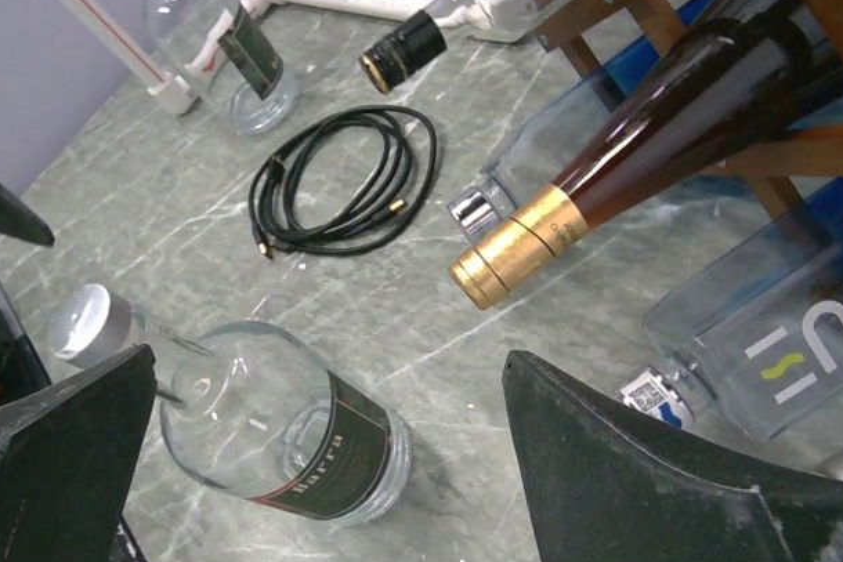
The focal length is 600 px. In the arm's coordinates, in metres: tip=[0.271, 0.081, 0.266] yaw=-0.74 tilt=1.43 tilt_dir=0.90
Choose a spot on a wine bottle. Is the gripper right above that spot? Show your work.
Wine bottle: pixel (279, 435)
Spot straight below the gripper: (540, 527)
Offset right in the picture: about -0.098 m
Offset up in the picture: about 0.031 m
Picture right, in the arm's axes = (cos(yaw), sin(yaw)) = (cos(-0.74), sin(-0.74)) = (0.738, -0.674)
Picture up, in the arm's axes = (-sin(yaw), cos(yaw)) = (0.674, 0.738)
Move = offset right * picture right + offset up * picture up = -0.098 * (0.738, -0.674) + 0.031 * (0.674, 0.738) = (-0.051, 0.089) m
Target = tip + move = (0.271, 0.081) + (-0.051, 0.089) = (0.220, 0.170) m
Length of the move = sqrt((-0.051)^2 + 0.089^2) = 0.103 m
Lined up (within 0.02 m)? 0.103 >= 0.02, so no
